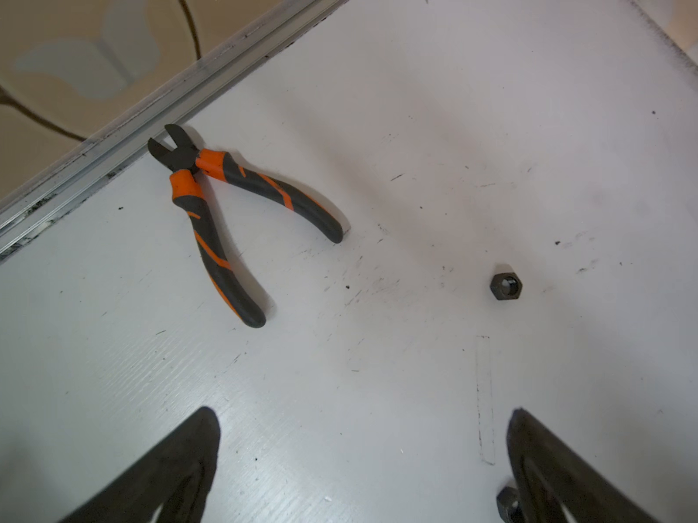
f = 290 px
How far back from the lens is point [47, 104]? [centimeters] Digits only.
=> 23
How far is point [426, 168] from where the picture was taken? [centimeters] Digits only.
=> 25
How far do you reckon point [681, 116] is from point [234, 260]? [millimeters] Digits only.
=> 459
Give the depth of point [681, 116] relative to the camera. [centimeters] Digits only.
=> 29
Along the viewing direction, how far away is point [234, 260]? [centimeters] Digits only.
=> 23
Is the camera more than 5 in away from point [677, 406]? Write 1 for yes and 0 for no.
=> 1
